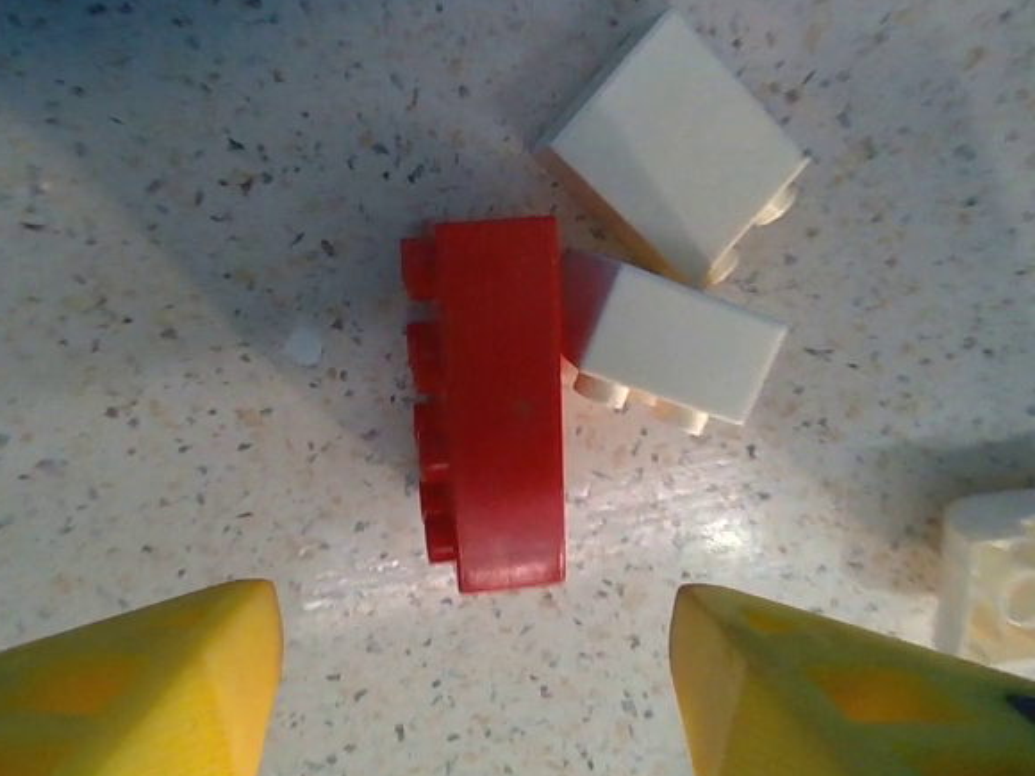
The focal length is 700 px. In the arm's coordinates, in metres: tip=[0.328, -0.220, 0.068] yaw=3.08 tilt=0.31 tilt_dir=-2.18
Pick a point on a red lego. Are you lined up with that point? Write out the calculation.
Red lego: pixel (486, 357)
Spot straight below the gripper: (450, 538)
Gap right in the picture ≈ 0.006 m
Gap up in the picture ≈ 0.031 m
Picture right, in the arm's axes = (cos(yaw), sin(yaw)) = (cos(3.08), sin(3.08)) = (-0.998, 0.062)
Picture up, in the arm's axes = (-sin(yaw), cos(yaw)) = (-0.062, -0.998)
Move = gap right × picture right + gap up × picture up = 0.006 × (-0.998, 0.062) + 0.031 × (-0.062, -0.998) = (-0.008, -0.031) m
Target = tip + move = (0.328, -0.220) + (-0.008, -0.031) = (0.320, -0.251) m
Length of the move = √((-0.008)² + (-0.031)²) = 0.032 m
Lined up (within 0.02 m)? 0.032 ≥ 0.02, so no
